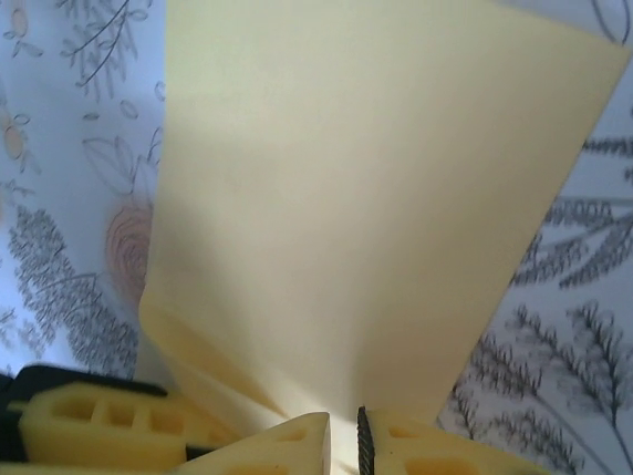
Question: Tell me the sideways distance I'd have to cover to line up with the yellow paper sheet at (369, 157).
Answer: right: 0.4 centimetres

Question: Where along the depth axis is the yellow paper sheet at (369, 157), counting from the camera?
Answer: 8.8 centimetres

